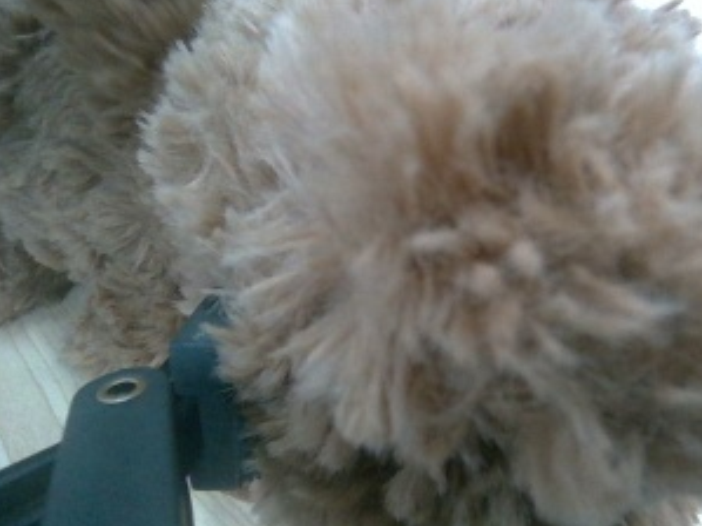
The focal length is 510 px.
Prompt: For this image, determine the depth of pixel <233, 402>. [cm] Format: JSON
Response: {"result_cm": 7.6}

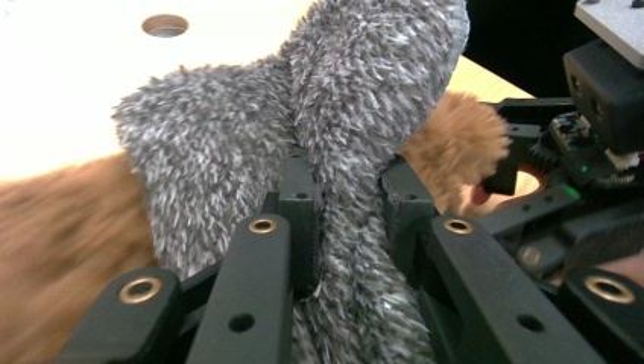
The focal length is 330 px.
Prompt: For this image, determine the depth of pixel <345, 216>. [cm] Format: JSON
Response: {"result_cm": 9.1}

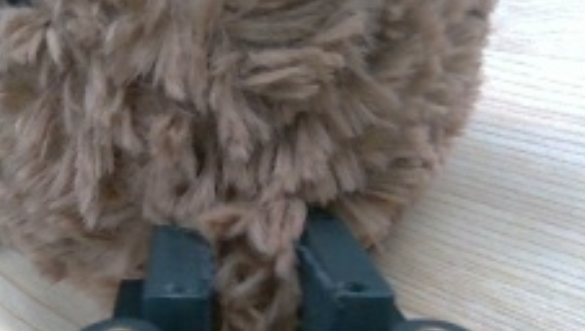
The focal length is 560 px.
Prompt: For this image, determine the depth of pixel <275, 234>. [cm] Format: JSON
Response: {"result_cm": 8.5}

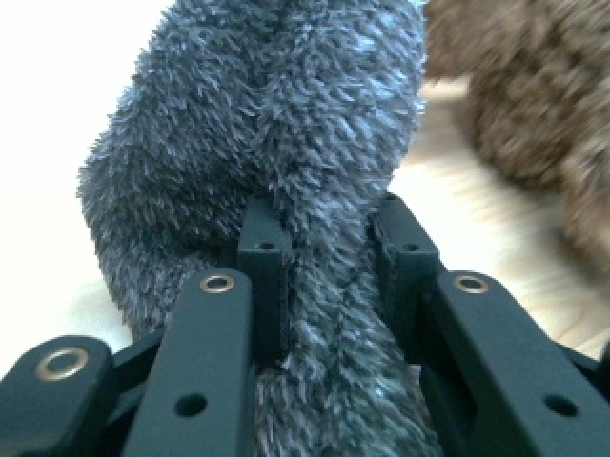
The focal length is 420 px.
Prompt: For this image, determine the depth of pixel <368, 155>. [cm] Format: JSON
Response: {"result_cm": 9.1}

